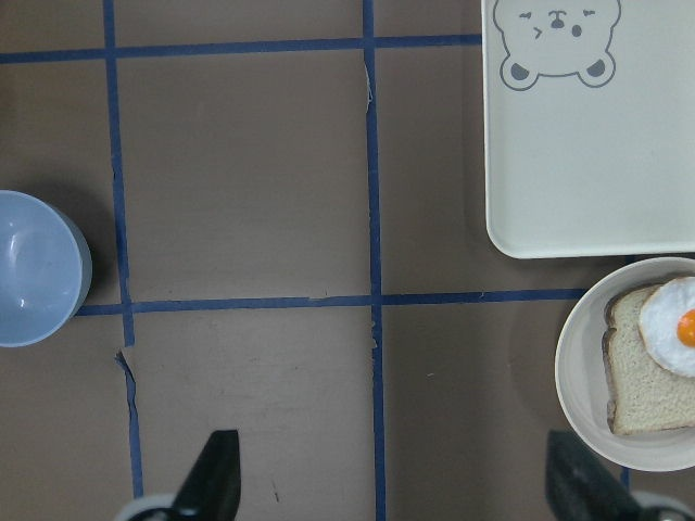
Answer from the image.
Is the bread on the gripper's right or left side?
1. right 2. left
1
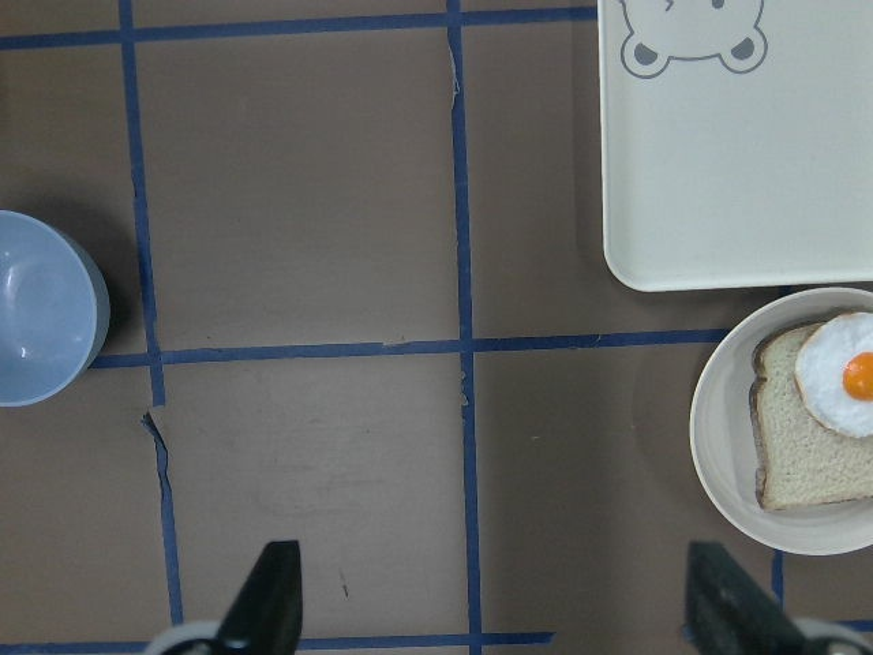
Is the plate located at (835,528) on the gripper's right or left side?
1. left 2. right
2
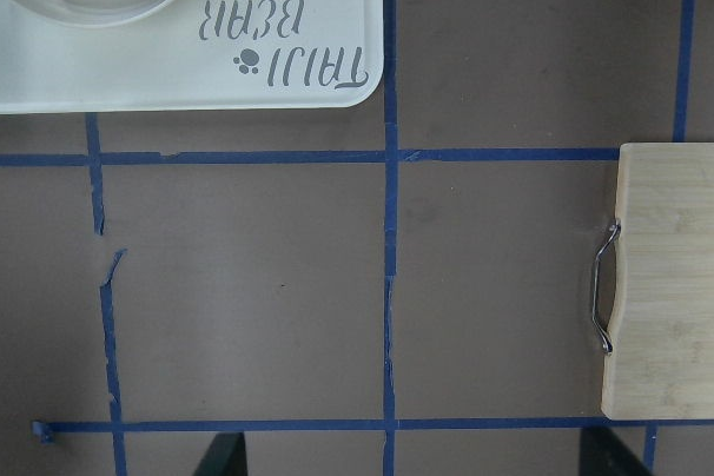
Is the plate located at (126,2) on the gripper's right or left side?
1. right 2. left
2
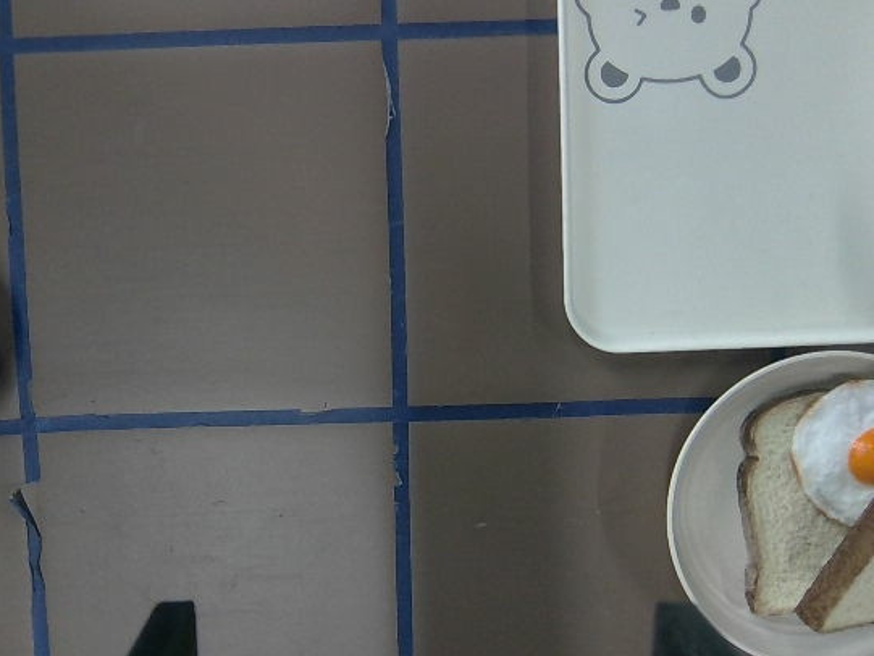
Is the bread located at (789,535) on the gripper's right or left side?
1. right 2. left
1
